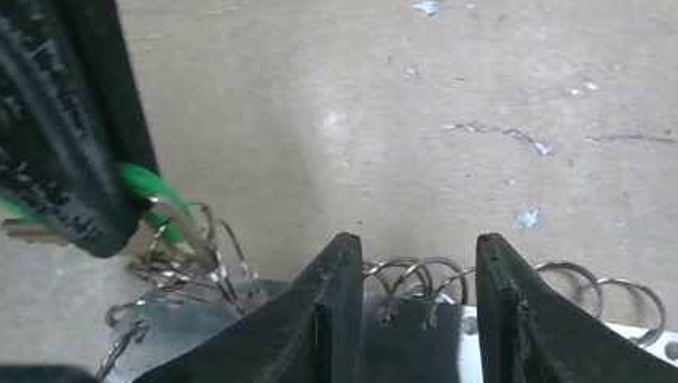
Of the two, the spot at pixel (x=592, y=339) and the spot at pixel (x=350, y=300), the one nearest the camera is the spot at pixel (x=592, y=339).
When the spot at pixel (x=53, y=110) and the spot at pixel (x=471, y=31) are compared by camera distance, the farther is the spot at pixel (x=471, y=31).
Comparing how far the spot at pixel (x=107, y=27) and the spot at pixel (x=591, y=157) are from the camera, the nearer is the spot at pixel (x=107, y=27).
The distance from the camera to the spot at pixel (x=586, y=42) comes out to 19.6 cm.
